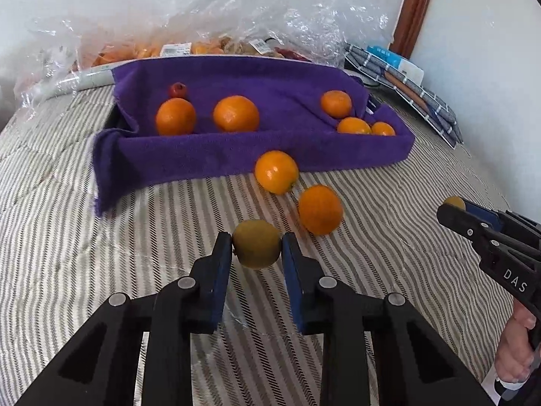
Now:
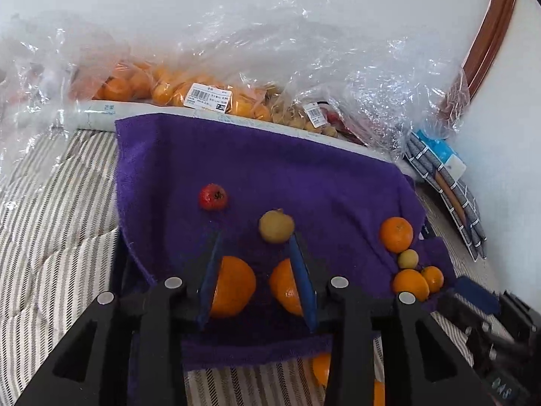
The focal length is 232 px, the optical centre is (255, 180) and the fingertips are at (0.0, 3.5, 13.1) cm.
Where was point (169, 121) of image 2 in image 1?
[145, 62]
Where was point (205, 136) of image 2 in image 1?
[172, 66]
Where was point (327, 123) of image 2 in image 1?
[273, 51]
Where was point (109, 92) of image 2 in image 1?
[103, 61]
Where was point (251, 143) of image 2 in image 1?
[206, 65]
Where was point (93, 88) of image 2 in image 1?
[91, 61]
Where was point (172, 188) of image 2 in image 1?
[150, 96]
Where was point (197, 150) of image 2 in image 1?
[167, 75]
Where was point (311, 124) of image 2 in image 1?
[257, 51]
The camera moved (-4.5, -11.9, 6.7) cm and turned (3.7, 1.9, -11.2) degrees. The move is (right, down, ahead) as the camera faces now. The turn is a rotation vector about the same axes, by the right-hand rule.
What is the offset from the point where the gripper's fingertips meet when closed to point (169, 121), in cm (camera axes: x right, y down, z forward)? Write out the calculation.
In image 1: (145, 62)
Lens distortion: too large to triangulate
Depth by eye ≈ 20.5 cm
Right of the camera ≈ -8.3 cm
Down from the camera ≈ -5.6 cm
From the fingertips = (right, down, depth) - fingertips = (-8.3, -5.6, 20.5) - (0.0, 3.5, 13.1) = (-8.3, -9.1, 7.4) cm
If I closed now, would that point be between the fingertips? no
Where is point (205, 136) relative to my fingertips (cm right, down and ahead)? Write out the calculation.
In image 1: (172, 66)
Lens distortion: too large to triangulate
Depth by eye ≈ 22.0 cm
Right of the camera ≈ -4.9 cm
Down from the camera ≈ -4.2 cm
From the fingertips = (right, down, depth) - fingertips = (-4.9, -4.2, 22.0) - (0.0, 3.5, 13.1) = (-4.9, -7.7, 8.9) cm
If I closed now, would that point be between the fingertips? no
